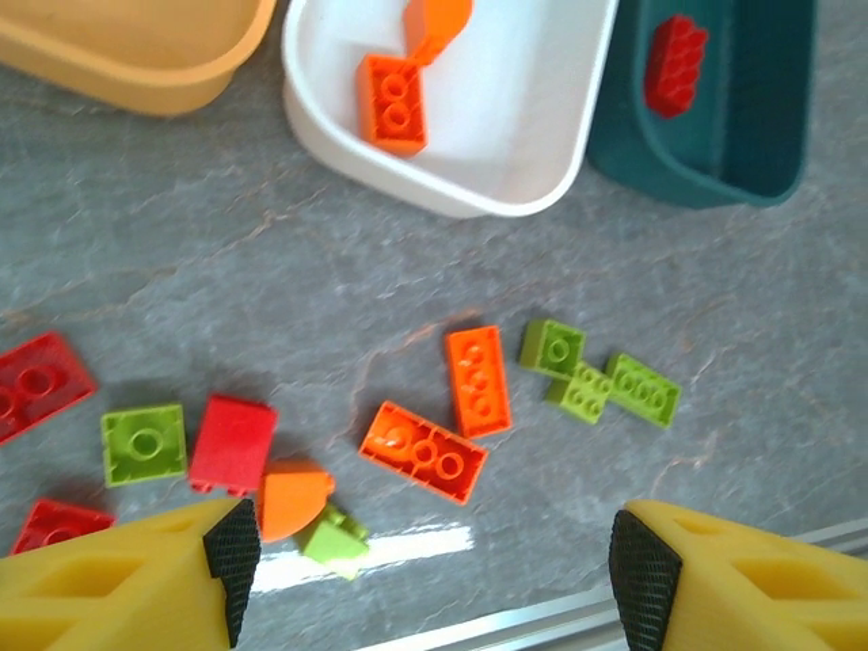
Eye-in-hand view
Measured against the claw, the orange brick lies right.
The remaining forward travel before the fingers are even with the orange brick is 20.8 cm.
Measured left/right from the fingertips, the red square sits 9.3 cm to the left.
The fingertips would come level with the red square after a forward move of 12.5 cm.
